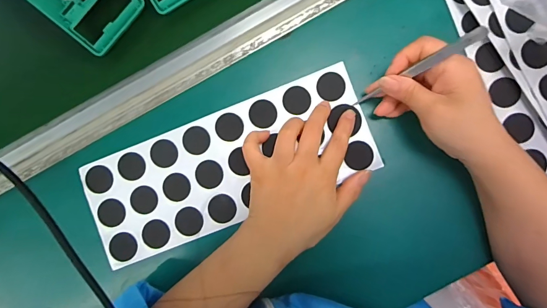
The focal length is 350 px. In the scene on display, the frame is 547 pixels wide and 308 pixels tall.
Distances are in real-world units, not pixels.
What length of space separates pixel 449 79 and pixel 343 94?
0.335 ft

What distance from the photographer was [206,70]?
0.37 meters

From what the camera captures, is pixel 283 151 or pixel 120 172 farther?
pixel 120 172

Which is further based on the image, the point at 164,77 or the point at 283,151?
the point at 164,77

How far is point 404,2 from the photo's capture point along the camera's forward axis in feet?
1.17

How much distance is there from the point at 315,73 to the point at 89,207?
0.28 metres

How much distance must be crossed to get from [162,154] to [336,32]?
0.22 metres

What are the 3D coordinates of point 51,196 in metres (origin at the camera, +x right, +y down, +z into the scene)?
(-0.239, 0.045, 0.372)

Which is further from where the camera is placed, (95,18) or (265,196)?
(95,18)

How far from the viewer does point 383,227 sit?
365mm

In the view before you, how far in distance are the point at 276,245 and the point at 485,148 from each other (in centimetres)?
19.2

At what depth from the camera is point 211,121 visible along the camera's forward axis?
14.19 inches

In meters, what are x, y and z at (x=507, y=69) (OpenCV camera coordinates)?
(0.229, -0.083, 0.341)

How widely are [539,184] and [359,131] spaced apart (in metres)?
0.15

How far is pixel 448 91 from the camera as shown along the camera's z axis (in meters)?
0.28

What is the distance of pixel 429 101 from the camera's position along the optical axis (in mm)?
290

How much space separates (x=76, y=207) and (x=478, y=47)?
1.463ft

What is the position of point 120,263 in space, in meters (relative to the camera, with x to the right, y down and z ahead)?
(-0.161, 0.116, 0.367)

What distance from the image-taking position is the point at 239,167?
35.9cm

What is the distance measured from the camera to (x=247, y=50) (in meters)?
0.37

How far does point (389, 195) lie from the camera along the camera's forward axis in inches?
14.44
